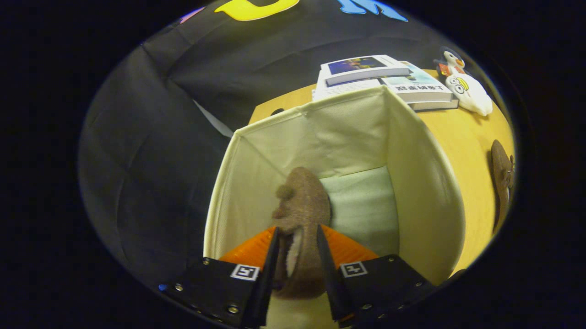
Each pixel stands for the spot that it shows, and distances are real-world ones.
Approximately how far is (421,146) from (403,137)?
38 mm

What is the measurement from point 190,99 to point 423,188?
0.960m

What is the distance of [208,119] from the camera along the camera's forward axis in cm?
70.1

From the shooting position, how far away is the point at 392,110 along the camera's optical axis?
0.115 m

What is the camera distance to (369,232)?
0.179 metres

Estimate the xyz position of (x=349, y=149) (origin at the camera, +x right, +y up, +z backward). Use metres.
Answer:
(0.069, 0.031, -0.187)

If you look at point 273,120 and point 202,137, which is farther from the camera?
point 202,137

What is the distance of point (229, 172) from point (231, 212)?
0.048 meters

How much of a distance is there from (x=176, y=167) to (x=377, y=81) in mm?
830

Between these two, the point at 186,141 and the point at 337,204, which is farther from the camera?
the point at 186,141

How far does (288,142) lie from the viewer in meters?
0.186

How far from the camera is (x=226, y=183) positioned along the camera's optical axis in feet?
0.464

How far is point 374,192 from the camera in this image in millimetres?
201

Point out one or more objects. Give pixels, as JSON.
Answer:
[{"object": "brown shoe", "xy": [302, 205]}, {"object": "yellow-brown table", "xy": [462, 137]}]

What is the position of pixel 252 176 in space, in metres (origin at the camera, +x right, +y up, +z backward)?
(-0.055, -0.008, -0.180)

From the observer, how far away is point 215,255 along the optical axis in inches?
3.88

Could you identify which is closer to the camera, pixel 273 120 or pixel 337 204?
pixel 273 120

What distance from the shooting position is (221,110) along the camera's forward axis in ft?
2.342
